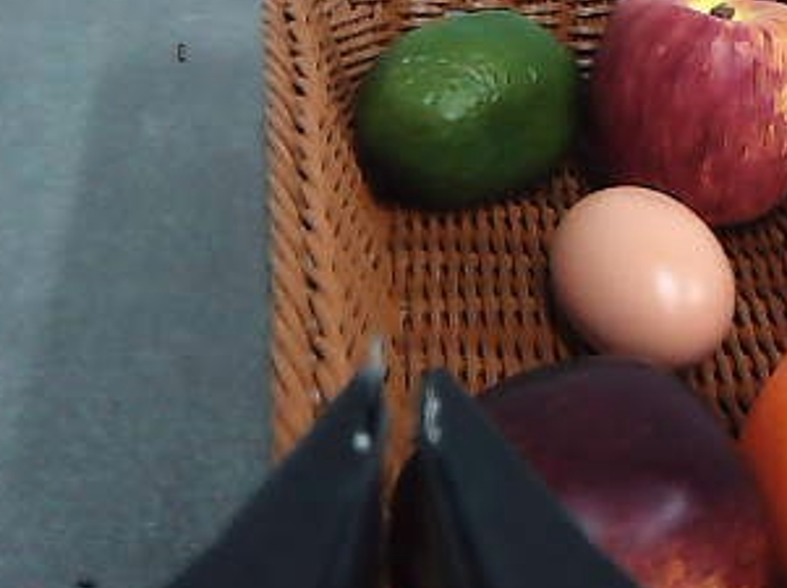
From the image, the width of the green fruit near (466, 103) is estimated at 71 mm.
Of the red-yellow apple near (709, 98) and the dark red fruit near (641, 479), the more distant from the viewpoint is the red-yellow apple.
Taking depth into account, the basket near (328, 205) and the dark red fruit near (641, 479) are 110 mm apart.
